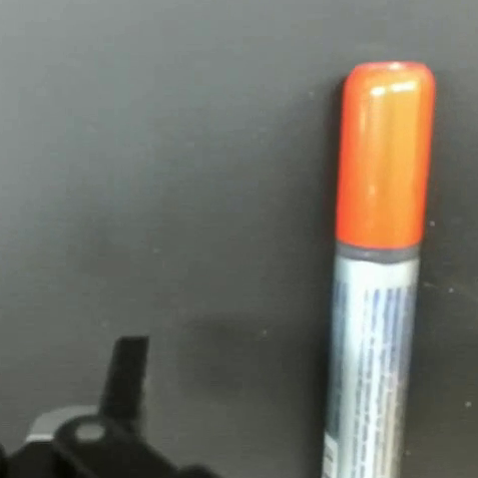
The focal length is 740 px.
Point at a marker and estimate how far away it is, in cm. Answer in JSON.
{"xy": [377, 325], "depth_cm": 16.2}
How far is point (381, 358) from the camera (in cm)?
16.5
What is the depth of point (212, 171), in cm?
16.4
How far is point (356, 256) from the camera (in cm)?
15.8
